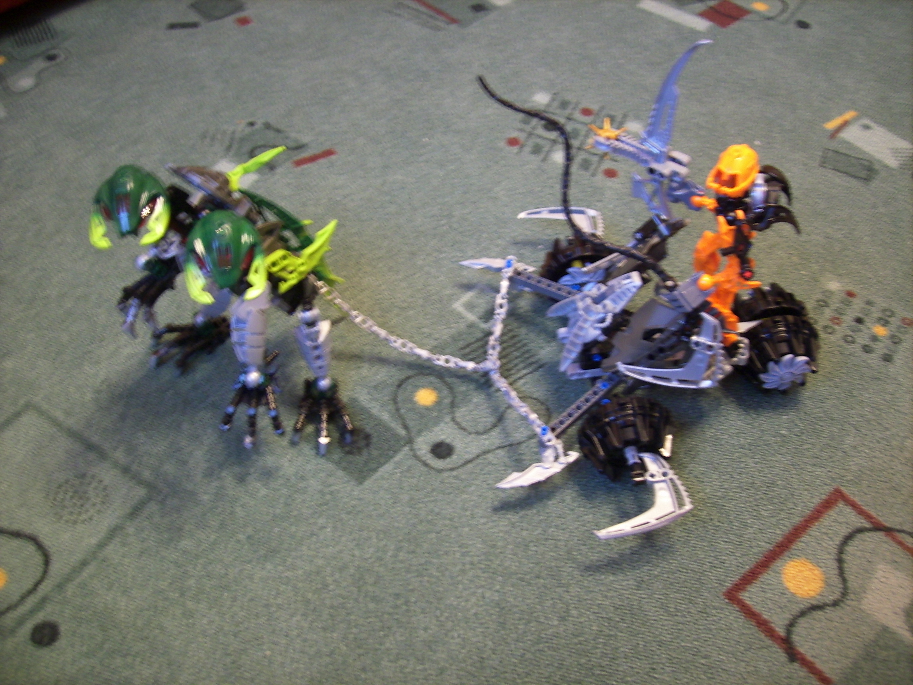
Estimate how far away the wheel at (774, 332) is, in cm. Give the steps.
Edges: (775, 283), (776, 390)
True size ≈ 7.4 cm
Size in pixels = sqrt((776 - 775)^2 + (390 - 283)^2) = 107 px
Focal length ≈ 840 px
Distance = focal length * true size / size in pixels = 840 * 7.4 / 107 = 58.1 cm
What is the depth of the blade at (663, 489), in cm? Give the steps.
Edges: (661, 456), (599, 538)
True size ≈ 6.1 cm
Size in pixels = sqrt((661 - 599)^2 + (538 - 456)^2) = 103 px
Distance = focal length * true size / size in pixels = 840 * 6.1 / 103 = 49.7 cm
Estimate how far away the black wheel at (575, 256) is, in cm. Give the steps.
Edges: (540, 275), (599, 245)
True size ≈ 4.9 cm
Size in pixels = sqrt((599 - 540)^2 + (275 - 245)^2) = 66 px
Distance = focal length * true size / size in pixels = 840 * 4.9 / 66 = 62.4 cm
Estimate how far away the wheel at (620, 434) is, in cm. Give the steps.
Edges: (584, 455), (665, 407)
True size ≈ 5.9 cm
Size in pixels = sqrt((665 - 584)^2 + (455 - 407)^2) = 94 px
Distance = focal length * true size / size in pixels = 840 * 5.9 / 94 = 52.7 cm
